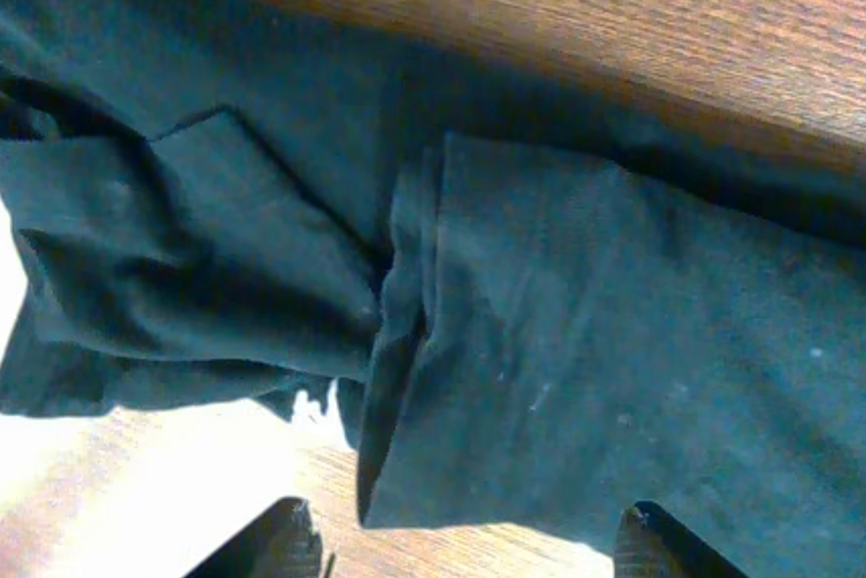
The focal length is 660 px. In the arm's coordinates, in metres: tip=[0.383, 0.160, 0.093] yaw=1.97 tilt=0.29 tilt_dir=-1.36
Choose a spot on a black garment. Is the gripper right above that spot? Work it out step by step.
Black garment: pixel (617, 347)
Spot straight below the gripper: (550, 327)
Offset right in the picture ~ 0.016 m
Offset up in the picture ~ -0.005 m
Picture right, in the arm's axes = (cos(yaw), sin(yaw)) = (cos(1.97), sin(1.97)) = (-0.389, 0.921)
Picture up, in the arm's axes = (-sin(yaw), cos(yaw)) = (-0.921, -0.389)
Move = offset right * picture right + offset up * picture up = 0.016 * (-0.389, 0.921) + (-0.005) * (-0.921, -0.389) = (-0.002, 0.017) m
Goal = tip + move = (0.383, 0.160) + (-0.002, 0.017) = (0.381, 0.177) m
Length of the move = sqrt((-0.002)**2 + 0.017**2) = 0.017 m
Lined up (within 0.02 m)? 0.017 < 0.02, so yes
